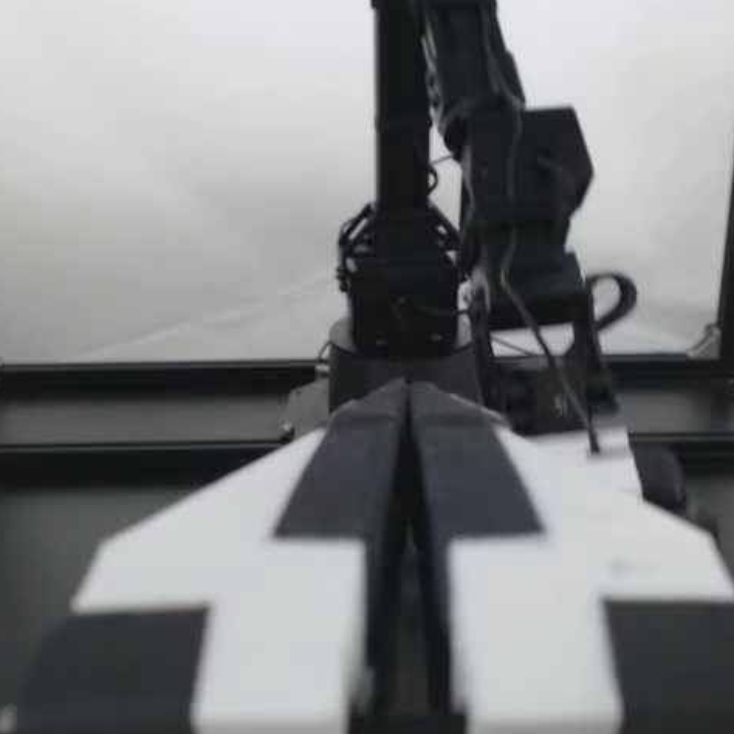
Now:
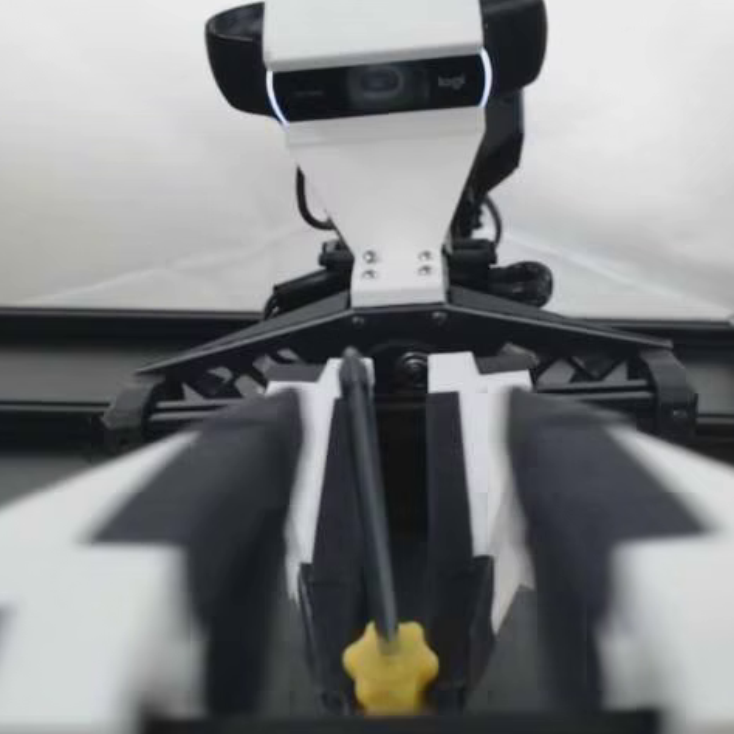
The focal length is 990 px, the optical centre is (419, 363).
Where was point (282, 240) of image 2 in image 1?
[299, 296]
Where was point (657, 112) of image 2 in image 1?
[617, 176]
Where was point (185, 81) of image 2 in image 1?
[211, 165]
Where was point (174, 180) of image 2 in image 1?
[202, 248]
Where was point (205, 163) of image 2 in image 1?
[229, 233]
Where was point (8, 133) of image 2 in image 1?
[61, 215]
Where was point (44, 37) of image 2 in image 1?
[91, 134]
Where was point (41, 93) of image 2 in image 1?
[89, 180]
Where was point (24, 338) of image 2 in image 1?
[79, 390]
